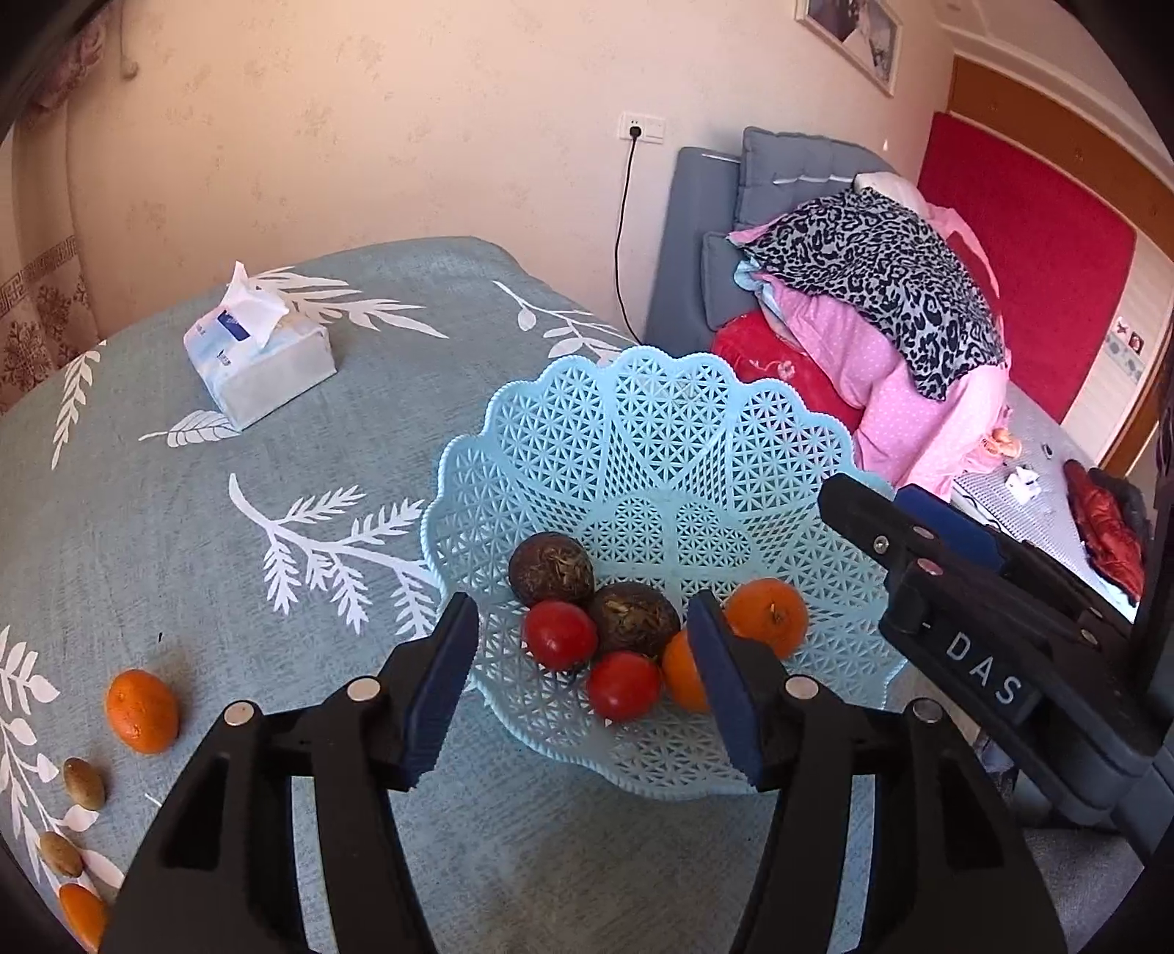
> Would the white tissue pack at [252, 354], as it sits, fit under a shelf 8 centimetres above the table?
Yep.
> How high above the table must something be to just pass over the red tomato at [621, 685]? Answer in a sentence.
It reaches 3.2 centimetres.
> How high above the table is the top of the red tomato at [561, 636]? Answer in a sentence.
It reaches 3.4 centimetres.
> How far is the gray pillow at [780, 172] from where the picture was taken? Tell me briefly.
Roughly 110.4 centimetres from the viewpoint.
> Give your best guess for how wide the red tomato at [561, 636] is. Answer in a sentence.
I'd estimate 2.6 centimetres.
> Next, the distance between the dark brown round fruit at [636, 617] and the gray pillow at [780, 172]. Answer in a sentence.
My estimate is 154.5 centimetres.
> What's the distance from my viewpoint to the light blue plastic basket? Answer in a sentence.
The light blue plastic basket sits about 25.1 centimetres away.
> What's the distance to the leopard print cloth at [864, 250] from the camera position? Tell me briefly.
101.2 centimetres.
